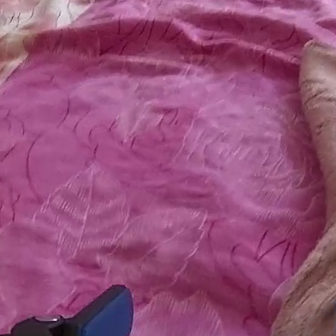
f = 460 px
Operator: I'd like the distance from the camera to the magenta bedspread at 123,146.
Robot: 28.1 cm
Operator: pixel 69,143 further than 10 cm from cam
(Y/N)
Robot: Y
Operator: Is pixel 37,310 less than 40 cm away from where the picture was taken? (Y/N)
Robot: Y
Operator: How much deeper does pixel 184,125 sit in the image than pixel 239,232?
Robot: 7.1 cm
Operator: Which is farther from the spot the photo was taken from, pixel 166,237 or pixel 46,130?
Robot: Pixel 46,130
